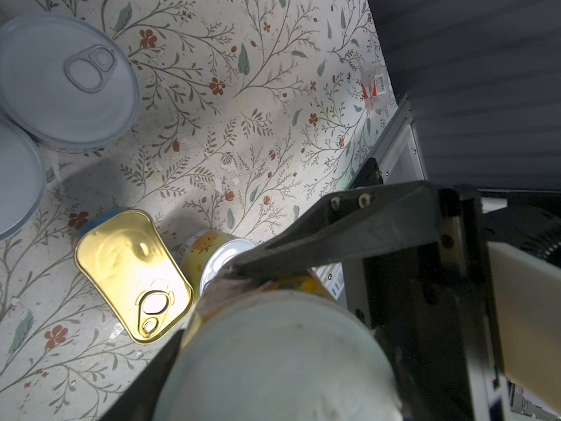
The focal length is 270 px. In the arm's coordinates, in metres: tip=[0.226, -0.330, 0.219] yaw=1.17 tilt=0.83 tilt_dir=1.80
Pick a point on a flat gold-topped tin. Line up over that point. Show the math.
Flat gold-topped tin: at (135, 274)
Spot straight below the gripper: (277, 345)
Offset right in the image ≈ -0.008 m
Offset up in the image ≈ -0.010 m, after correcting for the viewing angle (in raw pixels, the point is above the landing spot)
Image right, in the arm's axes = (cos(yaw), sin(yaw)) = (cos(1.17), sin(1.17)) = (0.390, 0.921)
Image up, in the arm's axes = (-sin(yaw), cos(yaw)) = (-0.921, 0.390)
Move = offset right × image right + offset up × image up = -0.008 × (0.390, 0.921) + (-0.010) × (-0.921, 0.390) = (0.006, -0.011) m
New position = tip + move = (0.226, -0.330) + (0.006, -0.011) = (0.232, -0.341) m
Length of the move = √(0.006² + (-0.011)²) = 0.013 m
Lined up before the move (within 0.02 m)? 0.013 < 0.02, so yes
